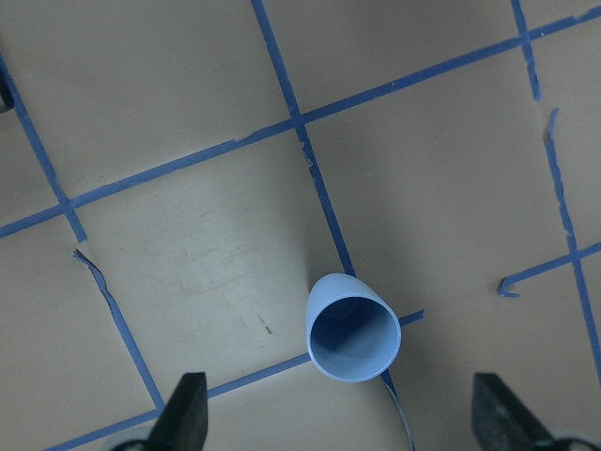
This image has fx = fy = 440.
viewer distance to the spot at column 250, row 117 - 0.43 metres
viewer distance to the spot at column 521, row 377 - 0.50 metres
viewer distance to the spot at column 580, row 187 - 0.47 metres
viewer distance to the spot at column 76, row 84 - 0.41 metres
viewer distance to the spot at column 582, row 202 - 0.47 metres
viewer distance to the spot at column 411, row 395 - 0.49 metres
